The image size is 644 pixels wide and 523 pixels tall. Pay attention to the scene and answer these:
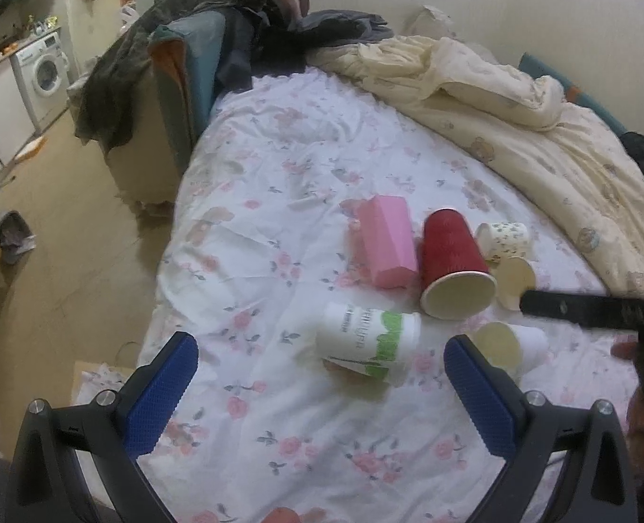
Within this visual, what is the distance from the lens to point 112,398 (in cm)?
6.3

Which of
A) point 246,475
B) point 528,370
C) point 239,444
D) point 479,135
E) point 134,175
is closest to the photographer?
point 246,475

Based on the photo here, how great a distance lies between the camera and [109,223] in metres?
0.91

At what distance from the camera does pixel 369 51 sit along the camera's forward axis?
0.66 m

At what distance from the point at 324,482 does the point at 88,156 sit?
5.772 ft

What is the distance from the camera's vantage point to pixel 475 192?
0.46 meters

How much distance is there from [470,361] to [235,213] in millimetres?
296

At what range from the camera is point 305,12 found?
2.792 ft

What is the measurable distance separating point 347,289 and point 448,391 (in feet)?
0.52

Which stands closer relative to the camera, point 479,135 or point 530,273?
point 530,273

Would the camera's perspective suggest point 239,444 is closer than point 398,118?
Yes

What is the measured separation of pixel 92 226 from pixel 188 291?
101.3cm

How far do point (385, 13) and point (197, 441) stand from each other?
69.48 inches

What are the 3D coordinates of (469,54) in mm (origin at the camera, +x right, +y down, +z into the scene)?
(346, -478, 486)

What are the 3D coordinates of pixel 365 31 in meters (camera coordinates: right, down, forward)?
(0.151, -0.777, 0.755)

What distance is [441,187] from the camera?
1.511ft

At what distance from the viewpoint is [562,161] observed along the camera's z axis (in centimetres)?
48.0

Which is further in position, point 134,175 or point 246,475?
point 134,175

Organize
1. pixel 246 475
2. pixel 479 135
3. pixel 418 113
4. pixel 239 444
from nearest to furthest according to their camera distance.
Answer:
pixel 246 475 → pixel 239 444 → pixel 479 135 → pixel 418 113

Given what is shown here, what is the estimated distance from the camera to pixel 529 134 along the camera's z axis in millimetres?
508

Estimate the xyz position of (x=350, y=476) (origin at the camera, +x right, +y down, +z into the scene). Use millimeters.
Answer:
(25, 186, 201)

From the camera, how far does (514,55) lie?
1093 mm

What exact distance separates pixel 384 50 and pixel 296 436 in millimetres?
938
